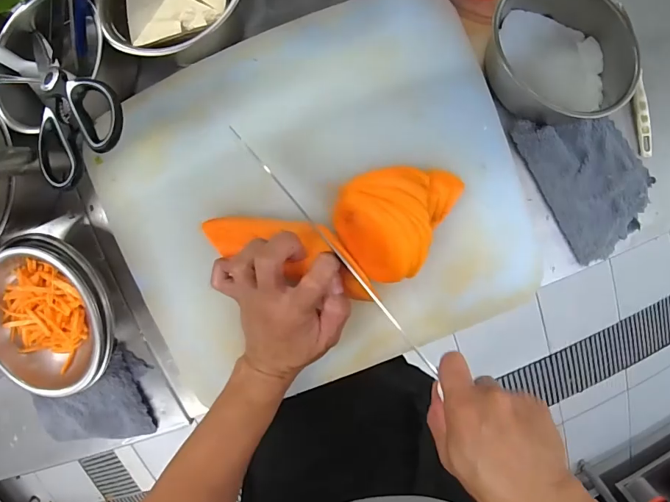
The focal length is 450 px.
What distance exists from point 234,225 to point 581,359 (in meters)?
1.427

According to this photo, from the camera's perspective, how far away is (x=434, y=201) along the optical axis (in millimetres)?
403

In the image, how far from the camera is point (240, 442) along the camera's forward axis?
35.9cm

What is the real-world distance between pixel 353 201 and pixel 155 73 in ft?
0.861

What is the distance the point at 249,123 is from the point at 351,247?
5.88 inches

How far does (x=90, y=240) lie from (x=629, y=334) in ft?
5.443

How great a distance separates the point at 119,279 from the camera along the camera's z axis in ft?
1.520

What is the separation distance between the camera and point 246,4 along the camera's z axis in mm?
404

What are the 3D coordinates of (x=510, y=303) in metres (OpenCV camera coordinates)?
(0.181, 0.052, 0.441)

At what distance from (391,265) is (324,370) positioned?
0.453 ft

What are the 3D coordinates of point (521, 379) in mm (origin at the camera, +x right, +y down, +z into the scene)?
(636, 427, 1404)

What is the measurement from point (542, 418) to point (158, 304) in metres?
0.366

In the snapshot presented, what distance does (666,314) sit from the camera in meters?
1.404

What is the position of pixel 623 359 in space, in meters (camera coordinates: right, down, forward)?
(1.062, 0.375, 1.383)

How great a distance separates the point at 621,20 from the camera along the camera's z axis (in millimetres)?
310

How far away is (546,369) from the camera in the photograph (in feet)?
4.553

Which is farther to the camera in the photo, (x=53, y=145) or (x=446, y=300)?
(x=446, y=300)

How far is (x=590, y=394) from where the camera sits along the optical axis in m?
1.379

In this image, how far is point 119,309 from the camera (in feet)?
1.536
